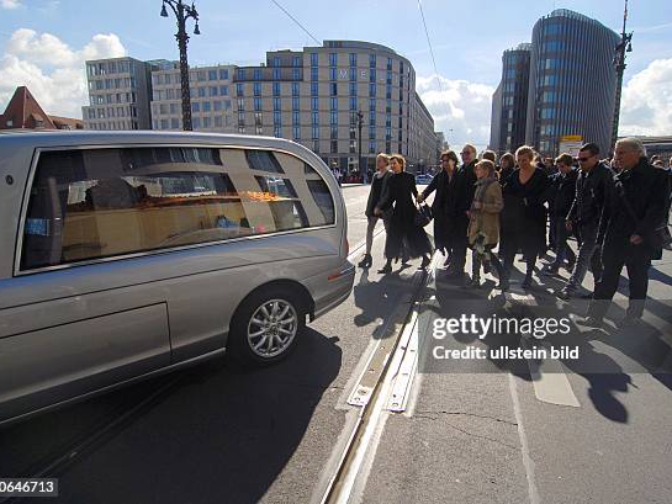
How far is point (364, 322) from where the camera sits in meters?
4.91

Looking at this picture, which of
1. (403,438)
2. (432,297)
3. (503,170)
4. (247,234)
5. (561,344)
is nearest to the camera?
(403,438)

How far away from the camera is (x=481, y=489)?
2.31m

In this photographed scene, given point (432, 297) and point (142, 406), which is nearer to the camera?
point (142, 406)

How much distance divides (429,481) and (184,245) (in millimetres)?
2096

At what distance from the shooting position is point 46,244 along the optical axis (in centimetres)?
259

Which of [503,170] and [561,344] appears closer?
[561,344]

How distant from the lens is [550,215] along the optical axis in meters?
8.02

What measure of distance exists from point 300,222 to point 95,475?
2276mm

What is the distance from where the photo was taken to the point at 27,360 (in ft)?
8.11

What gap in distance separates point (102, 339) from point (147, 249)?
0.60m

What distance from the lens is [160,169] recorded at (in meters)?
3.12

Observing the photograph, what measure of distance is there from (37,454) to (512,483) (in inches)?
103

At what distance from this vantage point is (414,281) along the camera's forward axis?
676 cm

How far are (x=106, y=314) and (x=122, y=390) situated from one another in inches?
37.8

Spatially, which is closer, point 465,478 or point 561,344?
point 465,478

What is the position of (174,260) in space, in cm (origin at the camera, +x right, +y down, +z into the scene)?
(-105, 6, 302)

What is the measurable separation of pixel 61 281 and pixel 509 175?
5.70m

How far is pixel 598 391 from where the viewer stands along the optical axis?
3.34 metres

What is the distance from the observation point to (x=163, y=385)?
3.46 m

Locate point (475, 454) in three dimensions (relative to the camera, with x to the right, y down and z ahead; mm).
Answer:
(804, 1167, 2609)

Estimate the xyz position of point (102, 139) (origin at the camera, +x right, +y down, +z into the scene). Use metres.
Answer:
(-1.44, -0.70, 2.88)

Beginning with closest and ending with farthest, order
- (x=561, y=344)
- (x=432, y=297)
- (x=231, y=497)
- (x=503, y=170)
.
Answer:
(x=231, y=497)
(x=561, y=344)
(x=432, y=297)
(x=503, y=170)
